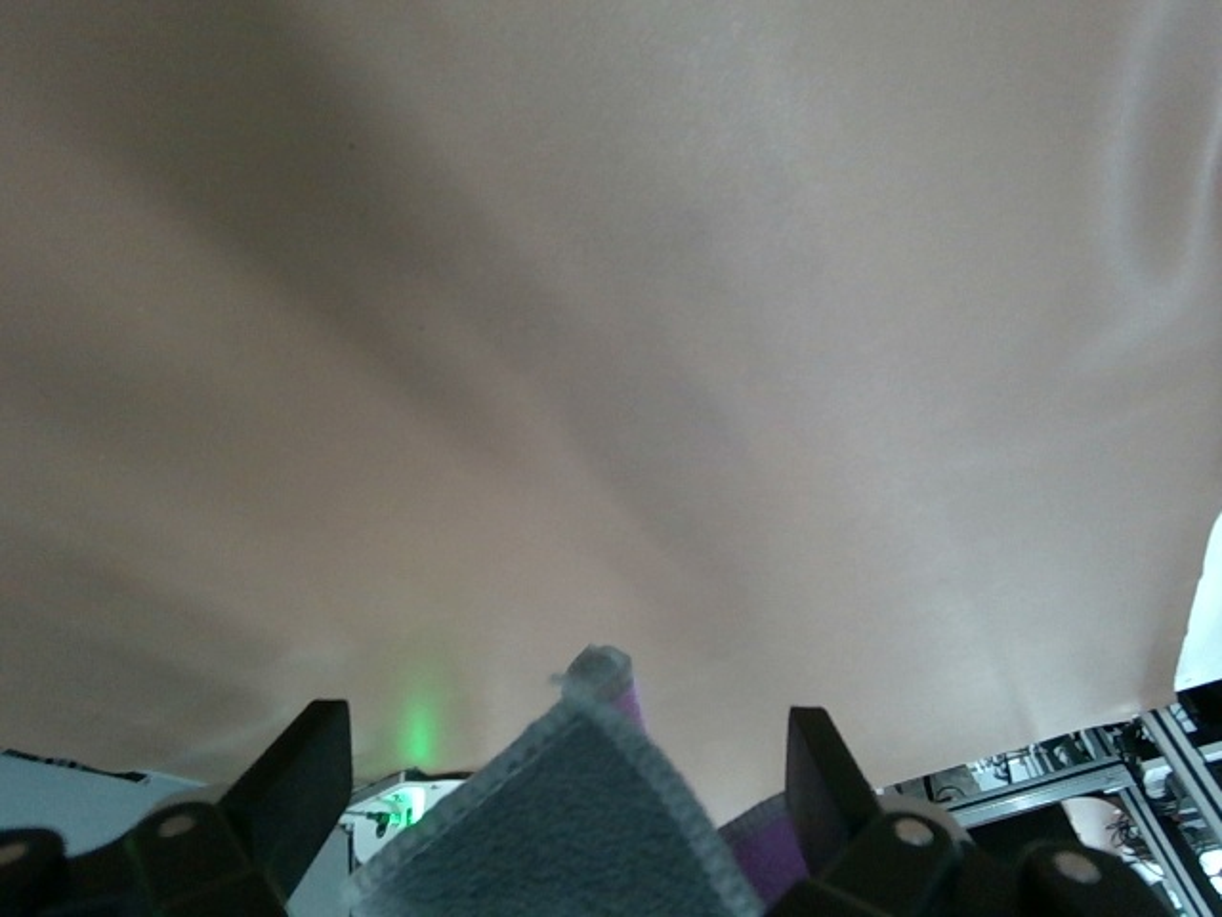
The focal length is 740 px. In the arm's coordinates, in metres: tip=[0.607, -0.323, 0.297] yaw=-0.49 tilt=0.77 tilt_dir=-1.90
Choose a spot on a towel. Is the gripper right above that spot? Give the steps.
Towel: at (579, 822)
Spot straight below the gripper: (495, 148)
Error right in the picture ≈ -0.001 m
Error up in the picture ≈ -0.020 m
Picture right, in the arm's axes = (cos(yaw), sin(yaw)) = (cos(-0.49), sin(-0.49)) = (0.882, -0.471)
Picture up, in the arm's axes = (-sin(yaw), cos(yaw)) = (0.471, 0.882)
Move = error right × picture right + error up × picture up = -0.001 × (0.882, -0.471) + (-0.020) × (0.471, 0.882) = (-0.010, -0.017) m
New position = tip + move = (0.607, -0.323) + (-0.010, -0.017) = (0.597, -0.340) m
Length of the move = √((-0.010)² + (-0.017)²) = 0.01972 m
Lined up (within 0.02 m)? 0.01972 < 0.02, so yes
